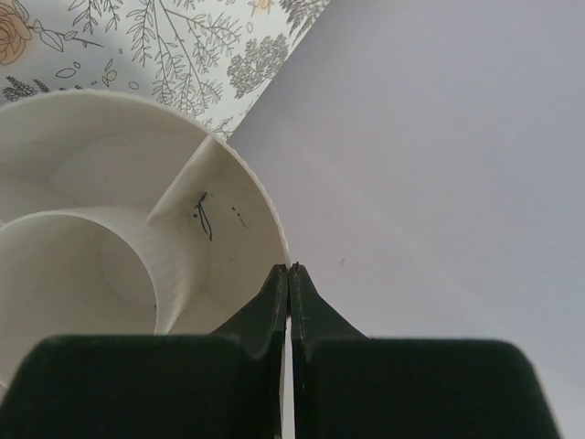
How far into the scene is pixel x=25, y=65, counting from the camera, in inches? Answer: ~5.9 in
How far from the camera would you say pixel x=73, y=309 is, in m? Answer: ~0.154 m
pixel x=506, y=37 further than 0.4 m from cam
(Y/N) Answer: N
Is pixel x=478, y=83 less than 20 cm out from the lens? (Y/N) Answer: N
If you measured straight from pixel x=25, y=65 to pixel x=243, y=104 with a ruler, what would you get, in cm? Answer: ~17.5 cm
